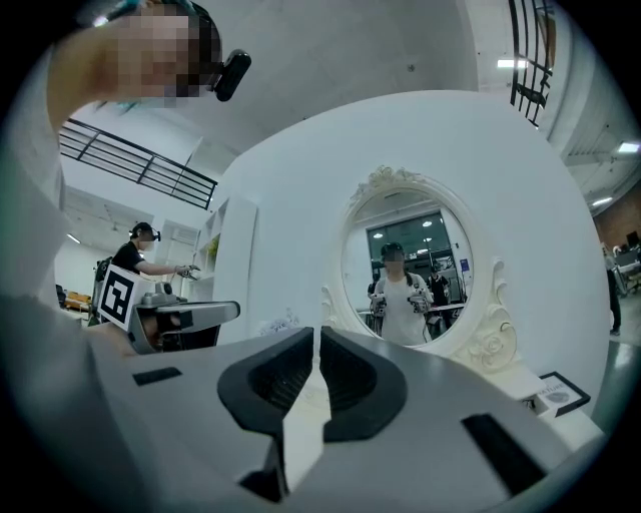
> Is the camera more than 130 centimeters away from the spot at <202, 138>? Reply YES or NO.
YES
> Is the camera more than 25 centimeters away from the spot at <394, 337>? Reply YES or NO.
YES
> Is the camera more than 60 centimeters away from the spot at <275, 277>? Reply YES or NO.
YES
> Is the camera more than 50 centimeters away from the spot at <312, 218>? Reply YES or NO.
YES
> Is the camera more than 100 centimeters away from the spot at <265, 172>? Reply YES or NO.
YES
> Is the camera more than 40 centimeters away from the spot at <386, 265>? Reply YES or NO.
YES
